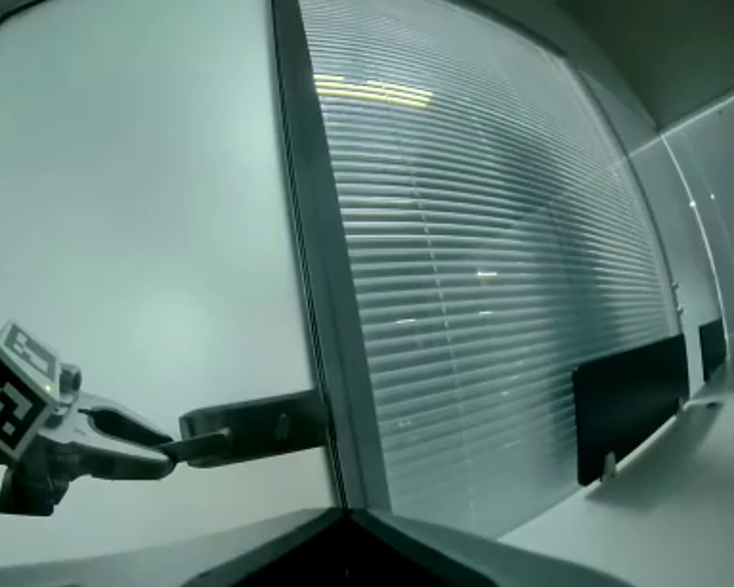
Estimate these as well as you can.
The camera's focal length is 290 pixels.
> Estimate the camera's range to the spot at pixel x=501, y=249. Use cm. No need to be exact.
about 52cm
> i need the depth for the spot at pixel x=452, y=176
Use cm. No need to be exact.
about 53cm
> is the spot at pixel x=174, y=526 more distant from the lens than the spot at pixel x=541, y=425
no
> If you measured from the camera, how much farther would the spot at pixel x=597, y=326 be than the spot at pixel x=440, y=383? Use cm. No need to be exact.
about 18cm
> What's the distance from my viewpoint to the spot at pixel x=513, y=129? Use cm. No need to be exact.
about 66cm
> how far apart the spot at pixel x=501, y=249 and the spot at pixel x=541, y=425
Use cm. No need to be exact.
about 33cm
